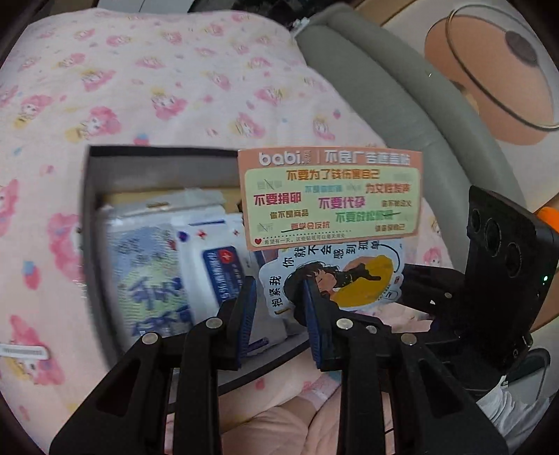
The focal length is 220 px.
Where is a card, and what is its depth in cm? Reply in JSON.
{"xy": [303, 195], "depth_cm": 10.5}
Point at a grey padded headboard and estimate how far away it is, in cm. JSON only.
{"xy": [389, 84], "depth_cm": 66.4}
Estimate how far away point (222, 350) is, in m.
0.066
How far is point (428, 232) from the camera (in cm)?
52.7
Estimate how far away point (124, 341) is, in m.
0.146
